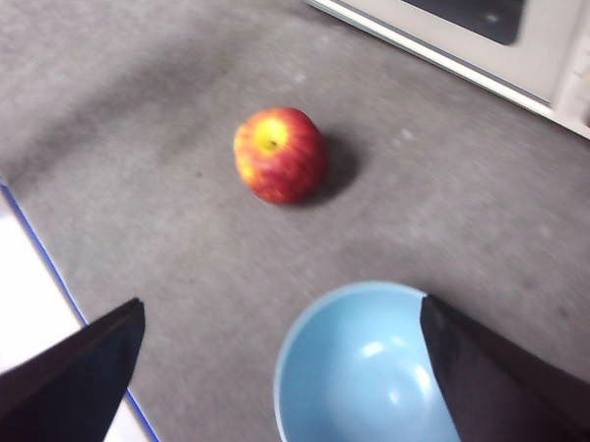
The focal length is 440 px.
the apple vs the oven nearest fingers = the apple
EE-frame delta to the bowl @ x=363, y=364 = right: 53 millimetres, down: 132 millimetres, forward: 130 millimetres
